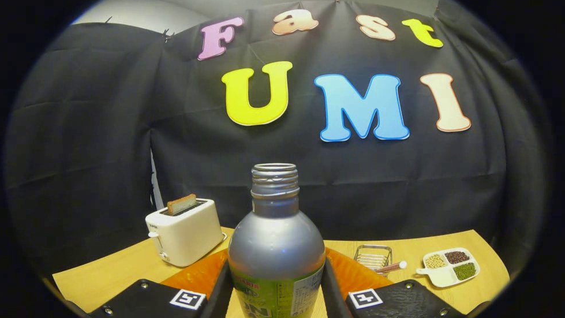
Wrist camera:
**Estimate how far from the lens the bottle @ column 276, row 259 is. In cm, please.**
8.6 centimeters.

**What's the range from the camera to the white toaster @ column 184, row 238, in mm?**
392 millimeters.

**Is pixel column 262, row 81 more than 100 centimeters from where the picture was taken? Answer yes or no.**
No.

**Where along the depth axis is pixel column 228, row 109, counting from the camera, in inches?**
31.3 inches.

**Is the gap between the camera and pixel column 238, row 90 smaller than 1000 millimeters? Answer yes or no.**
Yes.

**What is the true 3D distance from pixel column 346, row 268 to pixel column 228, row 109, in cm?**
82.4 centimeters.

